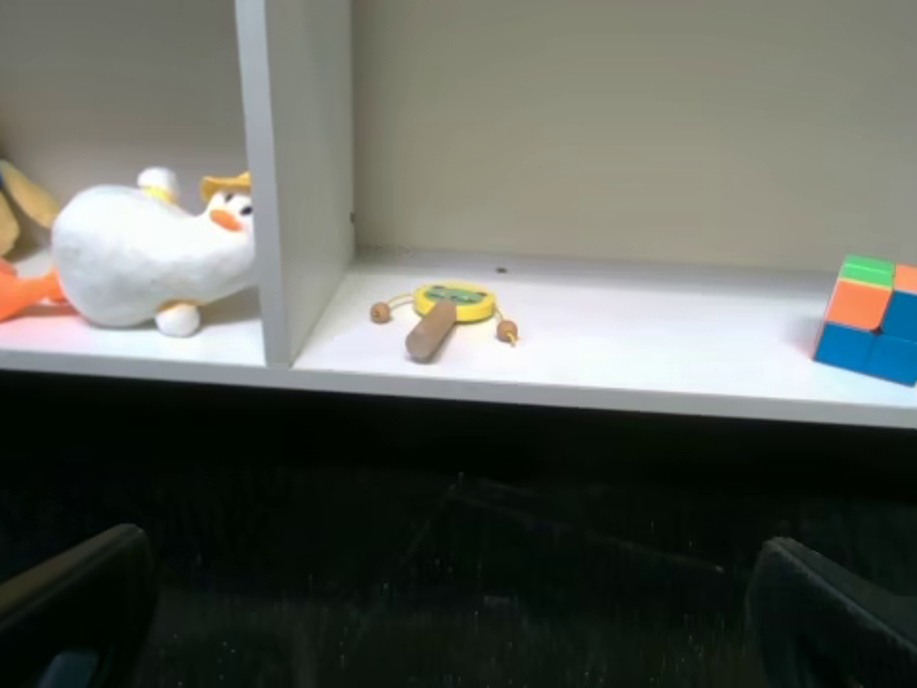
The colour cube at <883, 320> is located 36.1 cm from the end effector's fingertips.
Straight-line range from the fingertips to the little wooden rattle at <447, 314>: 30.4 cm.
